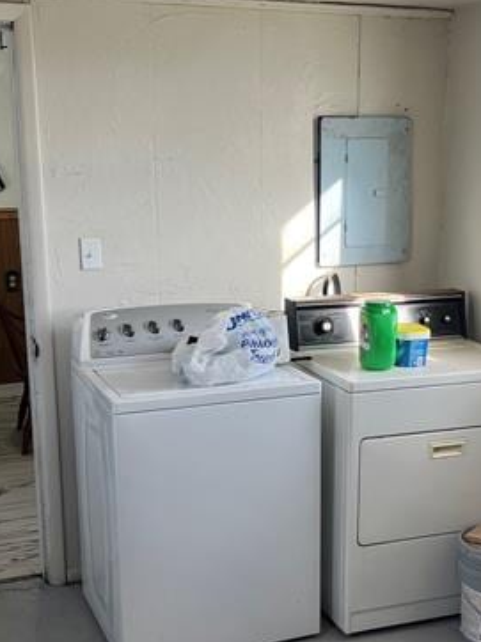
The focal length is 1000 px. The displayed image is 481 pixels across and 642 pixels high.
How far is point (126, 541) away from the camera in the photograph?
303cm

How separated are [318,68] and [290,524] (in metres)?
1.75

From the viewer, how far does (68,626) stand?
344 centimetres

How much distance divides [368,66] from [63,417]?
70.1 inches

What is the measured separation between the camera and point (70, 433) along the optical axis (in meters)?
3.71

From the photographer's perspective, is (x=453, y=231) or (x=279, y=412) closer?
(x=279, y=412)

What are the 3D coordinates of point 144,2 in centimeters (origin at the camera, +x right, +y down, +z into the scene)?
(-33, -109, 356)

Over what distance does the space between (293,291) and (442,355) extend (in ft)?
2.15

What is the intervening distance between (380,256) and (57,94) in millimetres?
1397

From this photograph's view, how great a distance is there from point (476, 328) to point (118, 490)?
1.68 m

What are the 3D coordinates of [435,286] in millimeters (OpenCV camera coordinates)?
(823, -145, 4186)

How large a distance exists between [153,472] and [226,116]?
1.43m

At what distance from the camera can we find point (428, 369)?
11.1ft

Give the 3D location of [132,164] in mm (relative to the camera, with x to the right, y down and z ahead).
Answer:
(-382, -555, 3641)

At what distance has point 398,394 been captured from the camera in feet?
10.6

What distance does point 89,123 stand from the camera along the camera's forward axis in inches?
140

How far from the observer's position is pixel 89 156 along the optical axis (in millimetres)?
3582

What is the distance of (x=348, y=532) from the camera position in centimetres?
326

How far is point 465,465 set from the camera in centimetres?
337

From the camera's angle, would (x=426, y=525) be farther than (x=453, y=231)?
No

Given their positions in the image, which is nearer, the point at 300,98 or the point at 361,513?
the point at 361,513
